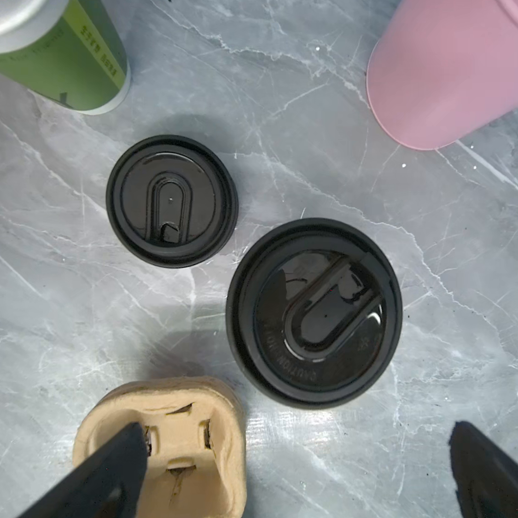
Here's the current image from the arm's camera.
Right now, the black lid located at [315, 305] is six centimetres from the gripper tips.
